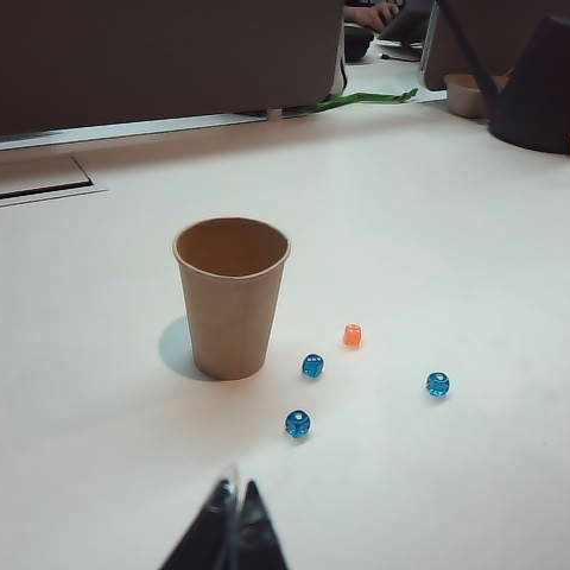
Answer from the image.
[INFO] forward gap from the jaw tips along the gripper's axis to the orange dice: 10.9 inches.
[INFO] the paper cup horizontal side vs hand: Left.
[INFO] jaw tips to the paper cup forward along the approach axis: 8.2 inches.
[INFO] L/R of the orange dice w.r.t. gripper: Right.
